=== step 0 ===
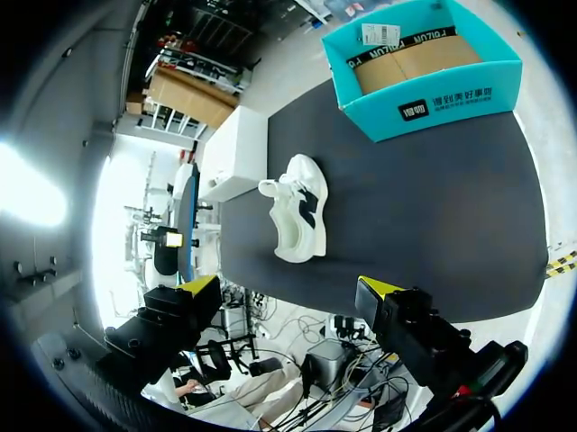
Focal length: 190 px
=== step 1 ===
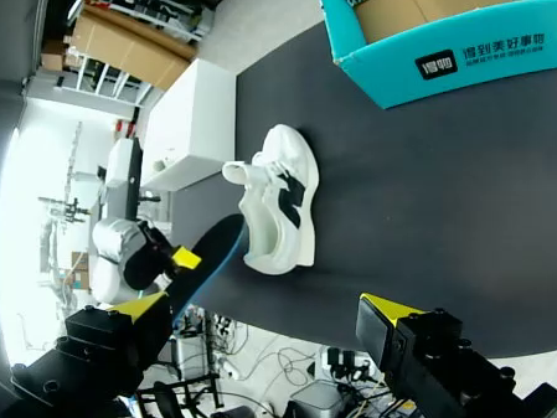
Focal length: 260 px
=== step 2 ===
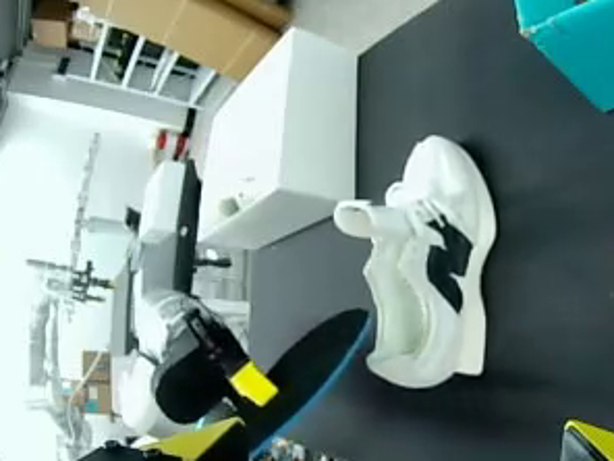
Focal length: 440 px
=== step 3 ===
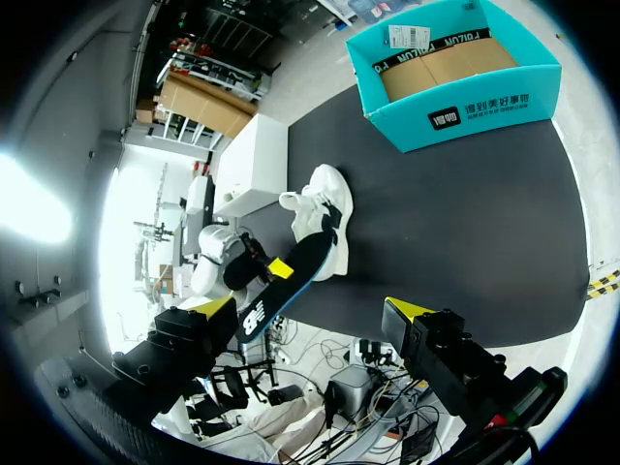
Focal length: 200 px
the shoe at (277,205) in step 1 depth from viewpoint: 43 centimeters.
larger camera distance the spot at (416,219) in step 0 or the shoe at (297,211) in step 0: The shoe at (297,211) in step 0.
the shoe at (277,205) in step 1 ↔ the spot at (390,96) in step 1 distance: 26 centimeters.
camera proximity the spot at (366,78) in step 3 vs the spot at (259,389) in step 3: The spot at (366,78) in step 3.
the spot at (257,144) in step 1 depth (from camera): 63 centimeters.
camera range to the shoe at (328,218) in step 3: 46 centimeters.
